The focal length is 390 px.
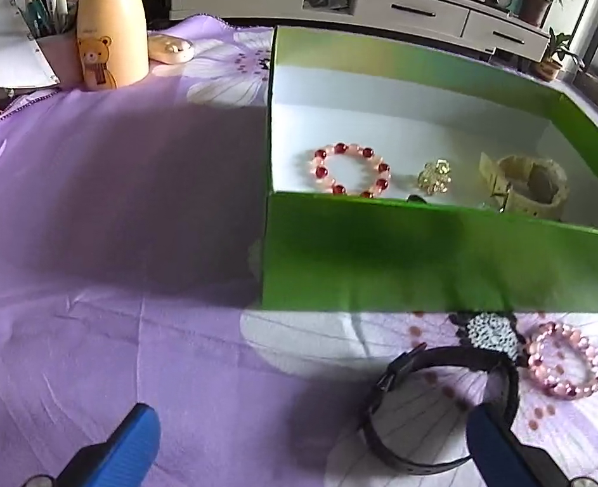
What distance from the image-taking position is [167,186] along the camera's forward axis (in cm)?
24.2

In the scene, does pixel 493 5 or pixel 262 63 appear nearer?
pixel 262 63

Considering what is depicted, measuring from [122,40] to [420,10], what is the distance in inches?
72.44

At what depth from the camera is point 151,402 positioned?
14.9cm

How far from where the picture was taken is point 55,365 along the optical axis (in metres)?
0.152

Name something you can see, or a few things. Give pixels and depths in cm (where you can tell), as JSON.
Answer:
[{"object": "red bead bracelet", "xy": [351, 170]}, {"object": "green box", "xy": [464, 268], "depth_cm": 16.8}, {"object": "cream watch", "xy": [531, 183], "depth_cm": 27.5}, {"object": "pink bead bracelet", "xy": [565, 360]}, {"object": "pen cup", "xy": [49, 30], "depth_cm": 30.1}, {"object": "tan bear bottle", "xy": [109, 21], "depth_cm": 28.9}]

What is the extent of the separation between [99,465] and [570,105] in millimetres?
420

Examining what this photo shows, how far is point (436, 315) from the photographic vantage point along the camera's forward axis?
0.197 metres

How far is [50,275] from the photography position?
0.610 ft

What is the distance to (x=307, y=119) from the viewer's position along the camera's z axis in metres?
0.309

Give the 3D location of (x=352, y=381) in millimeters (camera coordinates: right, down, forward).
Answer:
(24, 62, 167)

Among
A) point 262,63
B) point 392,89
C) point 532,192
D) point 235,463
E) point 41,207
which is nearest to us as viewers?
point 235,463

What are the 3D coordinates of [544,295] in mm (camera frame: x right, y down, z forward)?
(140, 26, 190)

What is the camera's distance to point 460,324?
0.640 feet

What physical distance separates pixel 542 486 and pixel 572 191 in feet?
1.069

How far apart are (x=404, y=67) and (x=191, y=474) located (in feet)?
1.047

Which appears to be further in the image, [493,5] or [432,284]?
[493,5]

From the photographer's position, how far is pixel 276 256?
157 mm
